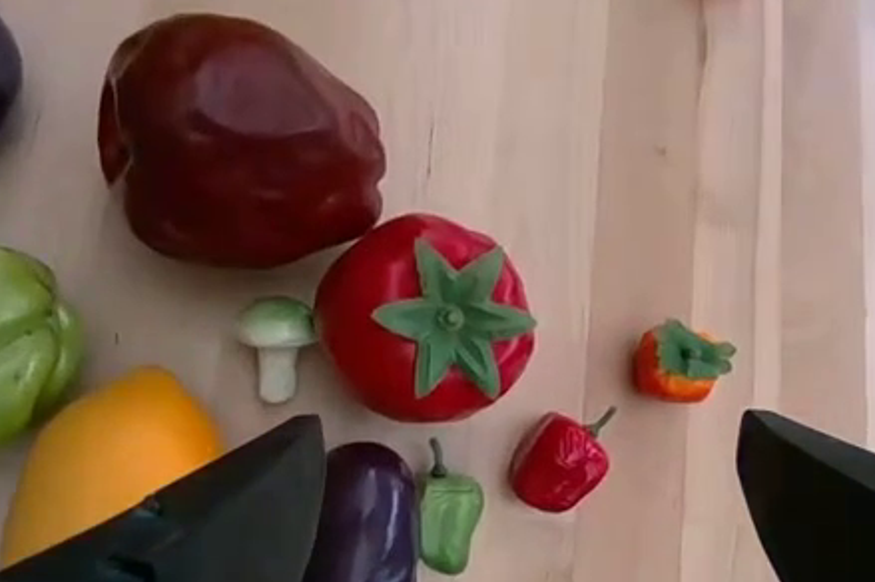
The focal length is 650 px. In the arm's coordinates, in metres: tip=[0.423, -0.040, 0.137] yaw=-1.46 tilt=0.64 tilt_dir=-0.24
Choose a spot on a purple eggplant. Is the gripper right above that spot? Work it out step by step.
Purple eggplant: pixel (355, 573)
Where the gripper would land: (409, 475)
Error right in the image: about -0.016 m
Error up in the image: about -0.028 m
Image right, in the arm's axes = (cos(yaw), sin(yaw)) = (cos(-1.46), sin(-1.46)) = (0.111, -0.994)
Image up, in the arm's axes = (-sin(yaw), cos(yaw)) = (0.994, 0.111)
Move = error right * image right + error up * image up = -0.016 * (0.111, -0.994) + (-0.028) * (0.994, 0.111) = (-0.030, 0.013) m
Goal = tip + move = (0.423, -0.040) + (-0.030, 0.013) = (0.393, -0.027) m
Length of the move = sqrt((-0.030)^2 + 0.013^2) = 0.033 m
Lined up (within 0.02 m)? 0.033 >= 0.02, so no
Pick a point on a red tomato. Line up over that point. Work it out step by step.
Red tomato: pixel (425, 315)
Where the gripper would land: (409, 475)
Error right in the image: about -0.002 m
Error up in the image: about 0.045 m
Image right, in the arm's axes = (cos(yaw), sin(yaw)) = (cos(-1.46), sin(-1.46)) = (0.111, -0.994)
Image up, in the arm's axes = (-sin(yaw), cos(yaw)) = (0.994, 0.111)
Move = error right * image right + error up * image up = -0.002 * (0.111, -0.994) + 0.045 * (0.994, 0.111) = (0.045, 0.007) m
Goal = tip + move = (0.423, -0.040) + (0.045, 0.007) = (0.468, -0.033) m
Length of the move = sqrt(0.045^2 + 0.007^2) = 0.046 m
Lined up to begin with (within 0.02 m)? 0.046 >= 0.02, so no
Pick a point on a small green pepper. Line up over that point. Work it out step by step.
Small green pepper: pixel (447, 521)
Where the gripper would land: (409, 475)
Error right in the image: about 0.016 m
Error up in the image: about -0.014 m
Image right, in the arm's axes = (cos(yaw), sin(yaw)) = (cos(-1.46), sin(-1.46)) = (0.111, -0.994)
Image up, in the arm's axes = (-sin(yaw), cos(yaw)) = (0.994, 0.111)
Move = error right * image right + error up * image up = 0.016 * (0.111, -0.994) + (-0.014) * (0.994, 0.111) = (-0.012, -0.017) m
Goal = tip + move = (0.423, -0.040) + (-0.012, -0.017) = (0.411, -0.057) m
Length of the move = sqrt((-0.012)^2 + (-0.017)^2) = 0.021 m
Lined up to begin with (within 0.02 m)? 0.021 >= 0.02, so no
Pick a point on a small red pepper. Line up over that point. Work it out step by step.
Small red pepper: pixel (561, 461)
Where the gripper would land: (409, 475)
Error right in the image: about 0.057 m
Error up in the image: about 0.007 m
Image right, in the arm's axes = (cos(yaw), sin(yaw)) = (cos(-1.46), sin(-1.46)) = (0.111, -0.994)
Image up, in the arm's axes = (-sin(yaw), cos(yaw)) = (0.994, 0.111)
Move = error right * image right + error up * image up = 0.057 * (0.111, -0.994) + 0.007 * (0.994, 0.111) = (0.013, -0.056) m
Goal = tip + move = (0.423, -0.040) + (0.013, -0.056) = (0.436, -0.096) m
Length of the move = sqrt(0.013^2 + (-0.056)^2) = 0.057 m
Lined up to begin with (within 0.02 m)? 0.057 >= 0.02, so no
